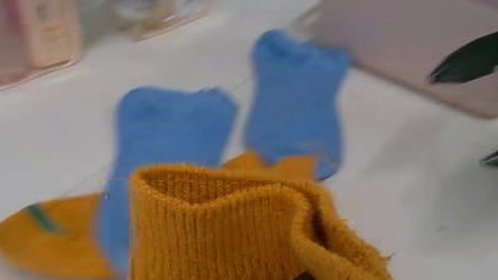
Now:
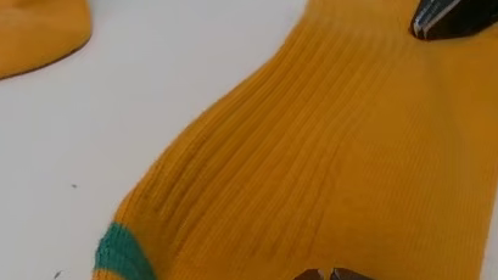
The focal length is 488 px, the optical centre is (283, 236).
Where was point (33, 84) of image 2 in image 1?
hidden
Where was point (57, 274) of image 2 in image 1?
out of view
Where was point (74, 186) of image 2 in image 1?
out of view
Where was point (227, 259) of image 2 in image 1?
out of view
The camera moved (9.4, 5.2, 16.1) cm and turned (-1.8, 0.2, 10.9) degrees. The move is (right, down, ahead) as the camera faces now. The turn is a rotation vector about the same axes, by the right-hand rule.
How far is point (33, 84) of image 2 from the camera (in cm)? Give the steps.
In image 1: hidden, so can't triangulate
Estimated depth ≈ 16.1 cm
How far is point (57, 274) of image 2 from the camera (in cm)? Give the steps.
In image 1: out of view, so can't triangulate
Estimated depth ≈ 11.0 cm
